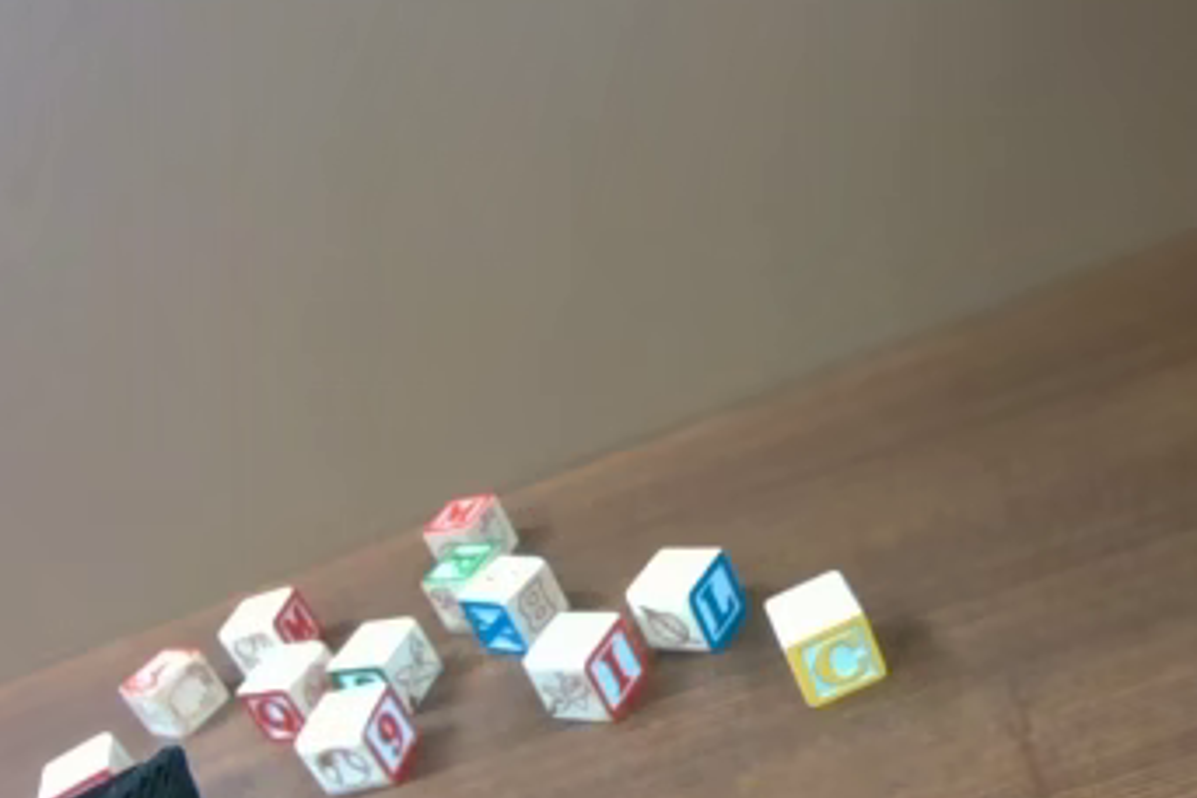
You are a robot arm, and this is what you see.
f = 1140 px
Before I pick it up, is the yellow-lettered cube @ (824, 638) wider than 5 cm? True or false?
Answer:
false
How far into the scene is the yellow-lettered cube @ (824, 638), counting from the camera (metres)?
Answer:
0.382 m or so.
